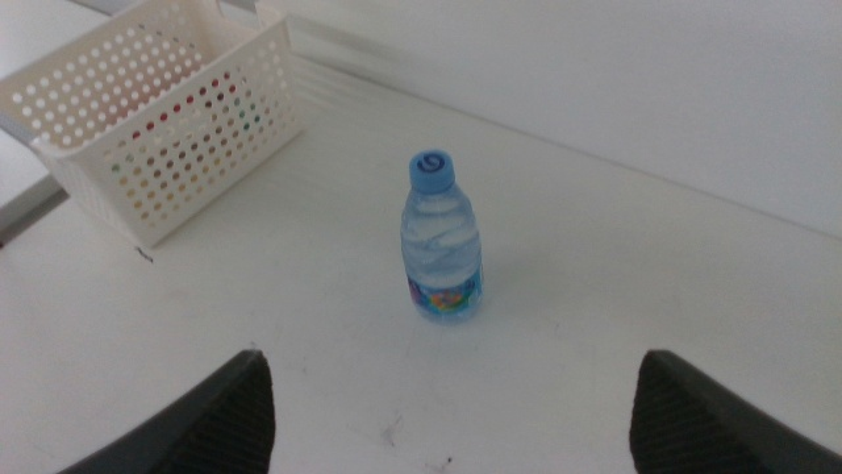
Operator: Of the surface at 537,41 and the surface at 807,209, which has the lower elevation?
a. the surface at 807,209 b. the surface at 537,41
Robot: a. the surface at 807,209
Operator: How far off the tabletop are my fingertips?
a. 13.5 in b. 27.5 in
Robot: a. 13.5 in
